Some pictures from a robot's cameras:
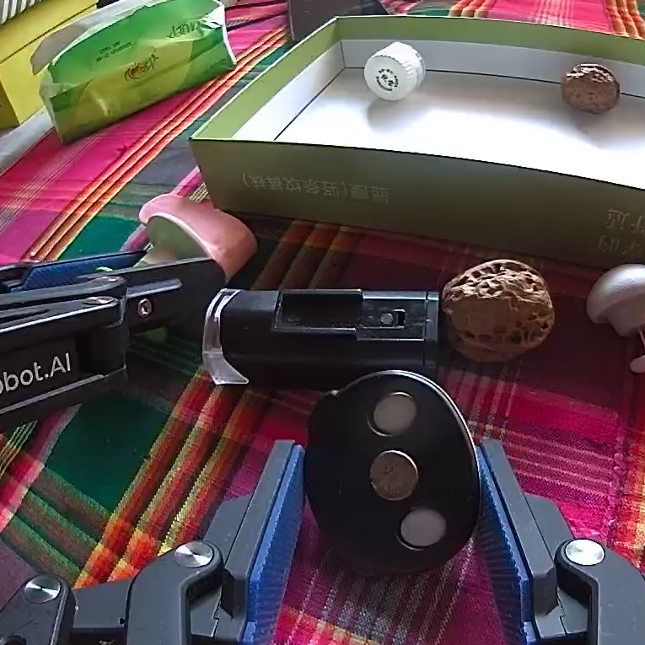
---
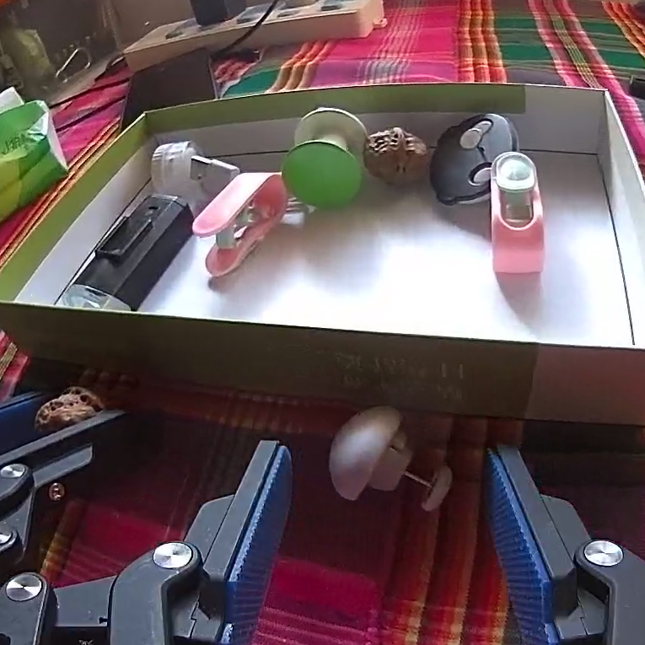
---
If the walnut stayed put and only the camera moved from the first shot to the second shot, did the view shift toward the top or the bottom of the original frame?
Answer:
The bottom.
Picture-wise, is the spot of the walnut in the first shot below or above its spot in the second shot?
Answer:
Below.
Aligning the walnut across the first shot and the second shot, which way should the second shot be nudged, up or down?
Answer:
Down.
